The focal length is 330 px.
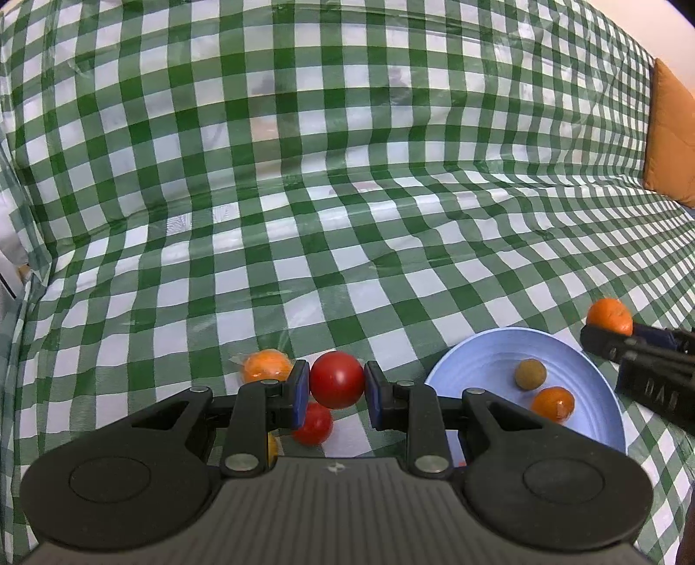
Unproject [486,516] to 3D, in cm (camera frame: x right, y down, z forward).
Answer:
(2.6, 4.0, 4.1)

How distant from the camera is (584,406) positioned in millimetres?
210

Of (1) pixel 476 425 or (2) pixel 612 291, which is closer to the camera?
(1) pixel 476 425

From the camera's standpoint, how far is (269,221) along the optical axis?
1.167 feet

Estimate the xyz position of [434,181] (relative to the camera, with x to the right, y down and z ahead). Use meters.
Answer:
(0.136, -0.153, 0.427)

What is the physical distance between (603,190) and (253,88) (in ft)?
2.185

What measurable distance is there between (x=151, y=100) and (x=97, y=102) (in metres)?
0.072

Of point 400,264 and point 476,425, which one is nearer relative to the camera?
point 476,425

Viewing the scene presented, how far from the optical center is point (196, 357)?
0.245 meters

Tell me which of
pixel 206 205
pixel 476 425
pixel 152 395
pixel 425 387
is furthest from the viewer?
pixel 206 205

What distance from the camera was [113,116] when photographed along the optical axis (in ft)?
0.881

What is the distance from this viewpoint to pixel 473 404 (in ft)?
0.275

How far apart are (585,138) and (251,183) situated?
2.176ft

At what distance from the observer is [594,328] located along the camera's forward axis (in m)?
0.151

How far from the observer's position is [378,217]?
36.8 centimetres

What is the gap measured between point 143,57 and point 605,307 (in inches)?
19.18

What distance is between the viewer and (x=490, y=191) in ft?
1.354
